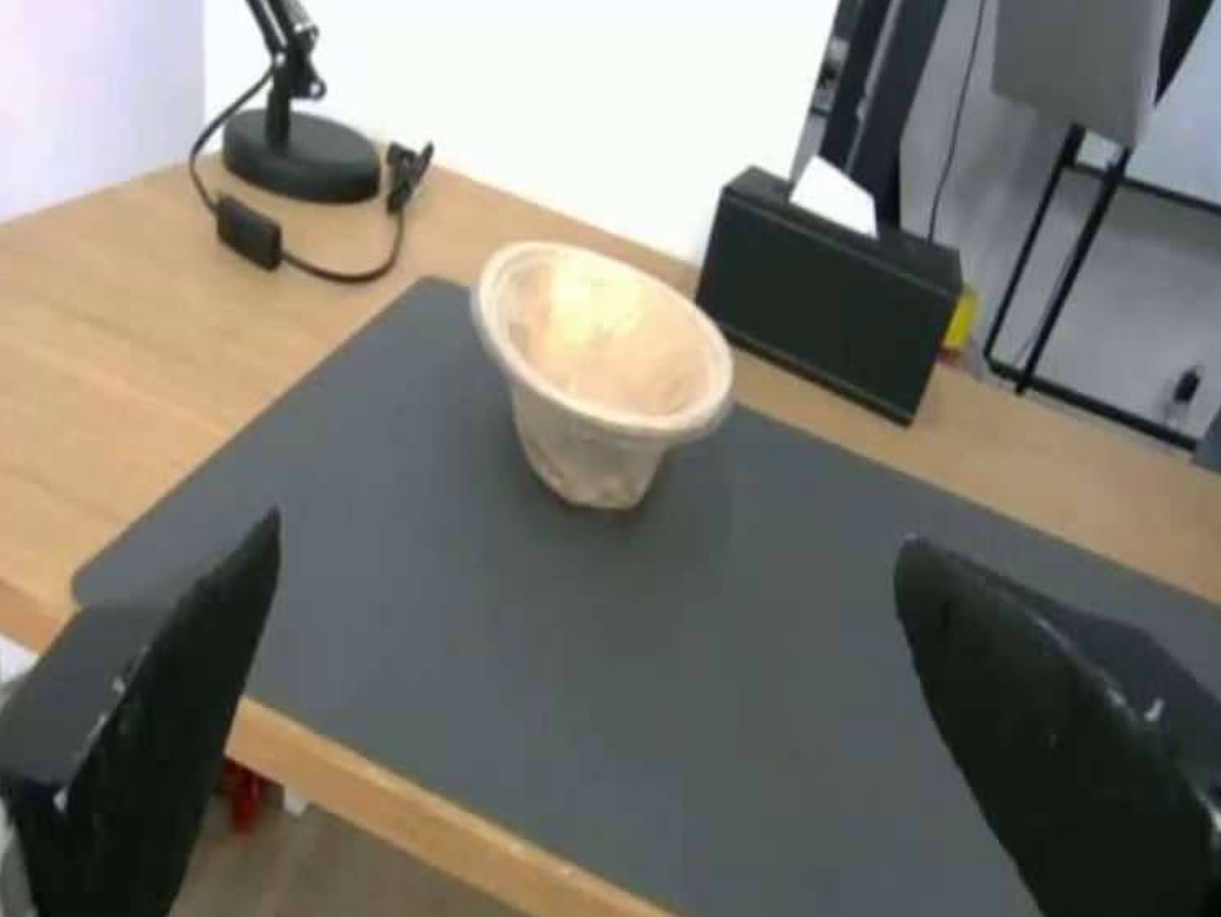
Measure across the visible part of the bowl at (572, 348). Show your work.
True size ≈ 14.8 cm
Edge pixels: (486, 264), (674, 449)
Size in the image = √((674 - 486)² + (449 - 264)²) = 264 px
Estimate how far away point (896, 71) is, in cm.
84.4
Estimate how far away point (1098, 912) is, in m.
0.089
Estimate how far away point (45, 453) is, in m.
0.388
